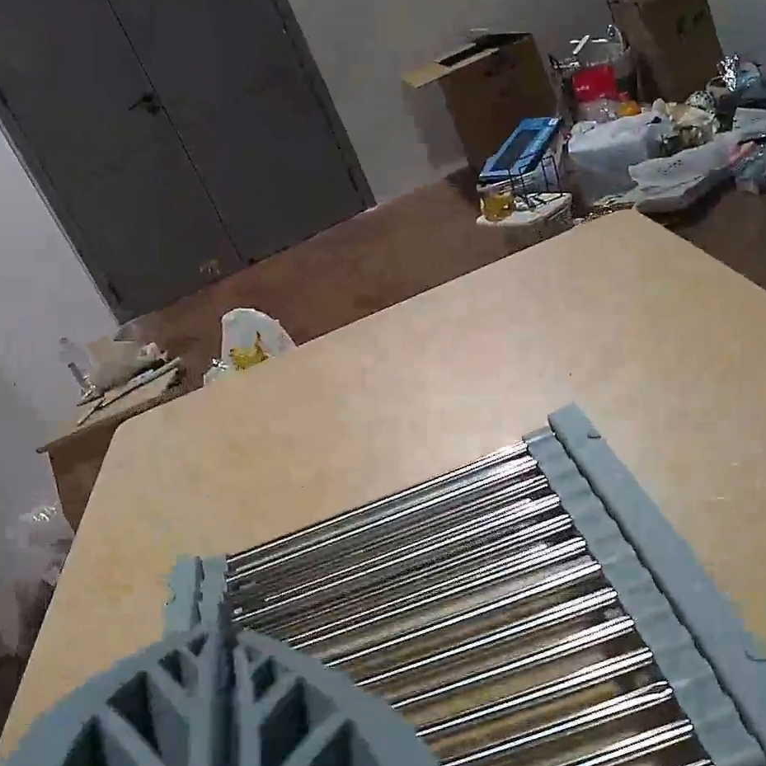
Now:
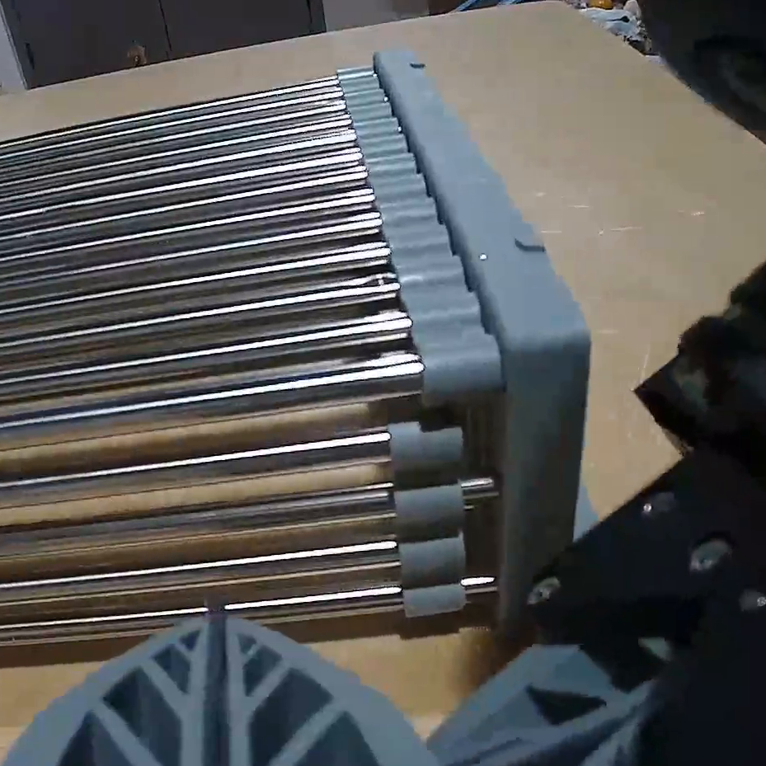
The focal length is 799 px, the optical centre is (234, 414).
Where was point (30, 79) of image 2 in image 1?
[121, 317]
